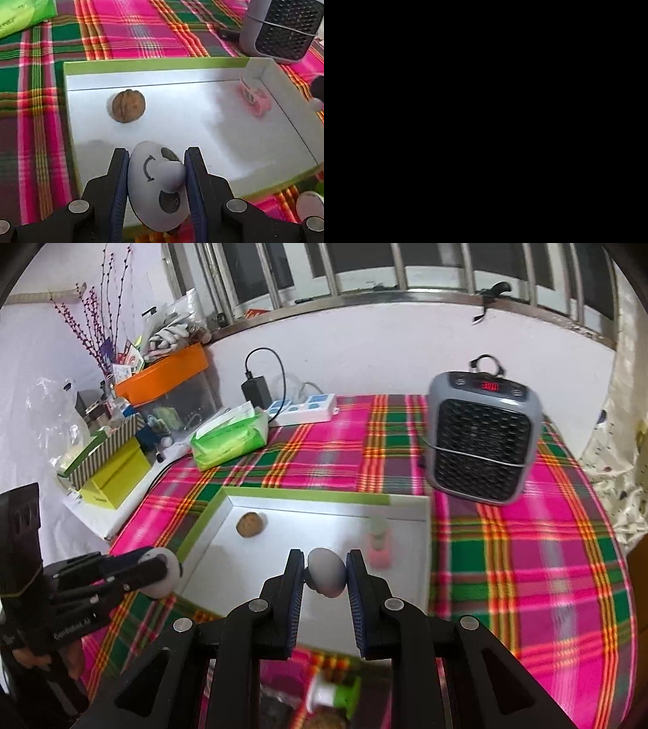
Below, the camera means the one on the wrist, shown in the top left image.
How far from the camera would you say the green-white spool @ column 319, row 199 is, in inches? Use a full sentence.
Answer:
The distance between the lens and the green-white spool @ column 319, row 199 is 6.8 in.
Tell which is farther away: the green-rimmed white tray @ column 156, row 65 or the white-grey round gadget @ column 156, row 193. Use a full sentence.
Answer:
In this photo, of the green-rimmed white tray @ column 156, row 65 and the white-grey round gadget @ column 156, row 193, the more distant one is the green-rimmed white tray.
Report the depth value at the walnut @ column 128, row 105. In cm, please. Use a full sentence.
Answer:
Along the camera's viewing axis, the walnut @ column 128, row 105 is 21.6 cm out.
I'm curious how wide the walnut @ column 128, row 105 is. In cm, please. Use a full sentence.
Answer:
The estimated width of the walnut @ column 128, row 105 is 2.8 cm.
